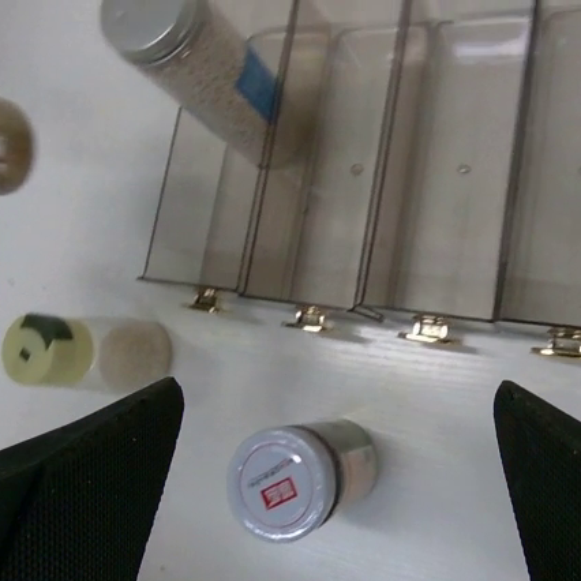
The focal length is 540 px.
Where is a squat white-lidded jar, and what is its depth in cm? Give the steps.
Location: (295, 476)
Opposite edges: (295, 425), (310, 532)
Apparent size = √((310 - 295)² + (532 - 425)²) = 108 px
Actual size ≈ 5.6 cm
Distance = focal length × actual size / apparent size = 540 × 5.6 / 108 = 28.0 cm
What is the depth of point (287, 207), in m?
0.413
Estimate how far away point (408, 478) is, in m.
0.360
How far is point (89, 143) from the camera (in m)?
0.487
